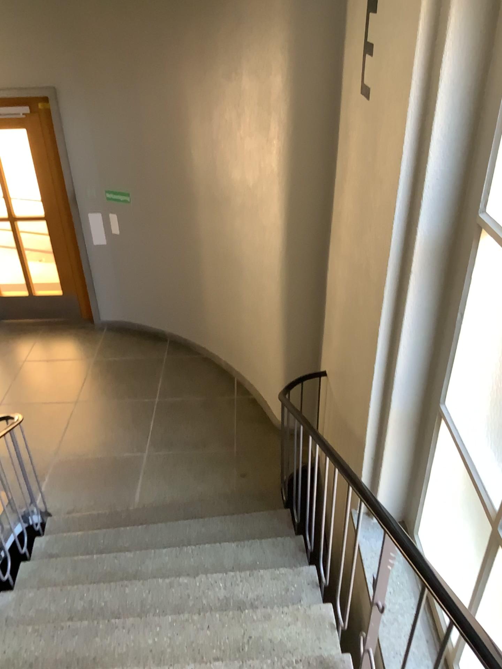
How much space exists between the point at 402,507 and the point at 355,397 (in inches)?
28.1

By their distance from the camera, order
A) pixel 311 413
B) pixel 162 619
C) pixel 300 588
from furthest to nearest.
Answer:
pixel 311 413, pixel 300 588, pixel 162 619

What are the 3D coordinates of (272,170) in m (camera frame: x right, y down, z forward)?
(0.15, -1.06, 3.78)

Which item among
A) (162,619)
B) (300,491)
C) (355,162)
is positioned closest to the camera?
(162,619)

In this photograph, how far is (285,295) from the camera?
4000 mm

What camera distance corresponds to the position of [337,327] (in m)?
3.40

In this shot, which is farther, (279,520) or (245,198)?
(245,198)

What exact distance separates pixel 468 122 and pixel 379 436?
4.78ft

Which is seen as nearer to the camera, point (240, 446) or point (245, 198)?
point (245, 198)

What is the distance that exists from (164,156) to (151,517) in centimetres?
306

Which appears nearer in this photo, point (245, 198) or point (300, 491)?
point (300, 491)

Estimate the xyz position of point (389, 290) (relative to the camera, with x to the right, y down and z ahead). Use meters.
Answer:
(0.58, -0.15, 2.33)

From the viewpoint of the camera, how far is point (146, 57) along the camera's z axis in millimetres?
4633

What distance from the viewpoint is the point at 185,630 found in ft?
8.08

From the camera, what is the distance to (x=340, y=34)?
2.89m

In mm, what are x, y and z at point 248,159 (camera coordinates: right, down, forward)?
(-11, -1206, 4020)

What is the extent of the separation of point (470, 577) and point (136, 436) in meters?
3.22

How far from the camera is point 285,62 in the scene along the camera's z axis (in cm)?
332

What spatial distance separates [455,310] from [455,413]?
0.44 metres

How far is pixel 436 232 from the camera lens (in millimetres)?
2086

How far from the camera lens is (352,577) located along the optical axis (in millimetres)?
2201

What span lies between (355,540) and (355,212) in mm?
1766

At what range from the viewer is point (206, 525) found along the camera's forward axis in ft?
11.5
